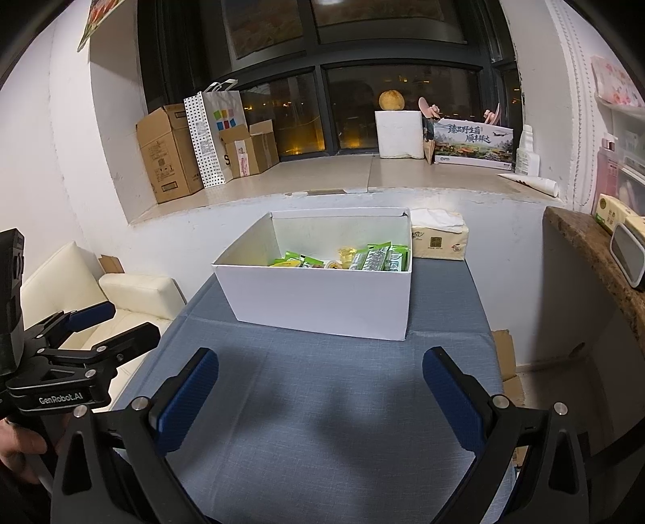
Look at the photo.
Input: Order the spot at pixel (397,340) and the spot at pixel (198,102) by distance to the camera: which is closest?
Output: the spot at pixel (397,340)
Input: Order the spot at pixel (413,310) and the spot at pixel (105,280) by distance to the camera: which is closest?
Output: the spot at pixel (413,310)
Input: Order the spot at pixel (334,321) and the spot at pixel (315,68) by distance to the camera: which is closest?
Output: the spot at pixel (334,321)
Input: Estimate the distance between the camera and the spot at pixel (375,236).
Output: 461 millimetres
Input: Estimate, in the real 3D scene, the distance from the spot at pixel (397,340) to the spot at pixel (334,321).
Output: 95 millimetres
